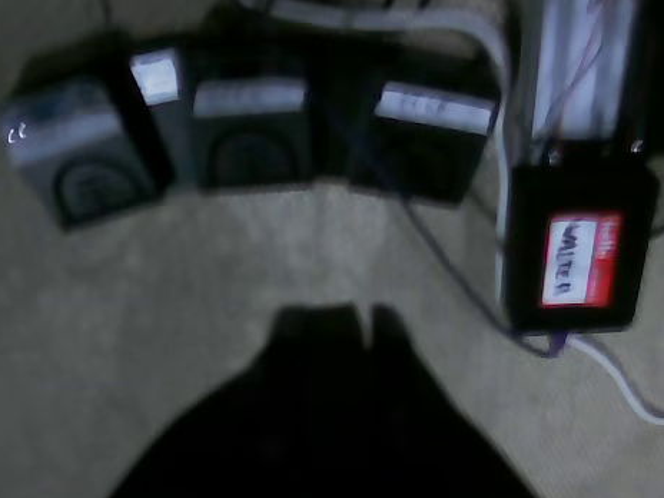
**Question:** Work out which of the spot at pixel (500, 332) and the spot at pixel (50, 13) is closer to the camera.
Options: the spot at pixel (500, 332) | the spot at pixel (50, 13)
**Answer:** the spot at pixel (50, 13)

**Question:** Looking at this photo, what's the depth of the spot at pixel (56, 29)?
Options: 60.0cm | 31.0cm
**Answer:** 60.0cm

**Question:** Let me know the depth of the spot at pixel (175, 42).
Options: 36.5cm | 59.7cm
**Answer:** 59.7cm

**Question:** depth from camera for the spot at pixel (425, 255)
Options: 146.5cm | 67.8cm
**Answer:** 67.8cm

